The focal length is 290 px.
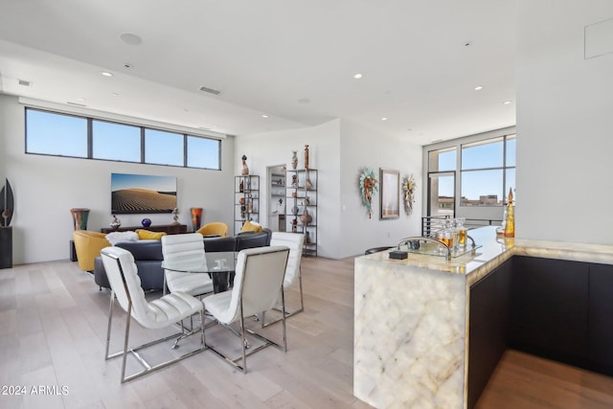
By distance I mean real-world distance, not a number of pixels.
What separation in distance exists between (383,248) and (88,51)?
4104 millimetres

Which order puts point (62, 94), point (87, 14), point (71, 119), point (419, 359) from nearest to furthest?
1. point (419, 359)
2. point (87, 14)
3. point (62, 94)
4. point (71, 119)

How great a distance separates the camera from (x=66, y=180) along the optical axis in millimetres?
5910

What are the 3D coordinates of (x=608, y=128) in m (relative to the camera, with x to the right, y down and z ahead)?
(2.37, -0.59, 2.26)

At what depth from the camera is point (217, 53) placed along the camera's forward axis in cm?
346

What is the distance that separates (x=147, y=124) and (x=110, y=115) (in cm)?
79

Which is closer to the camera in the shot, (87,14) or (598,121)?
(598,121)

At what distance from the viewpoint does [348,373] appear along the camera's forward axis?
213cm

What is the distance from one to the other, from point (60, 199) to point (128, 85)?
3.02 m

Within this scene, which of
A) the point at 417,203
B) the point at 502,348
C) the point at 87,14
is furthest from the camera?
the point at 417,203

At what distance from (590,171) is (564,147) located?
0.27 meters

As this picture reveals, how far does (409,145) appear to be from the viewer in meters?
8.49

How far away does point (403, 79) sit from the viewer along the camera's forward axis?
13.7 feet

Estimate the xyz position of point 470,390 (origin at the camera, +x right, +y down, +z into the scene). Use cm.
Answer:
(89, 101, 157)

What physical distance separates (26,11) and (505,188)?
30.2 feet

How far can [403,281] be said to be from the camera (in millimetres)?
1628

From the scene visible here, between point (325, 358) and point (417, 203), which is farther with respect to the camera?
point (417, 203)

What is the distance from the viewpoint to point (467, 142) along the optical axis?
26.5ft

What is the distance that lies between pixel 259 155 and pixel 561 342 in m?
7.02

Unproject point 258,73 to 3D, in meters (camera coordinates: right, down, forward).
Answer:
(-0.67, -1.82, 4.00)

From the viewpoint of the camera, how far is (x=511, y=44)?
3.28 m

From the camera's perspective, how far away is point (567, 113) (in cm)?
242

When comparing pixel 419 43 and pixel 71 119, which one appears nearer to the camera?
pixel 419 43
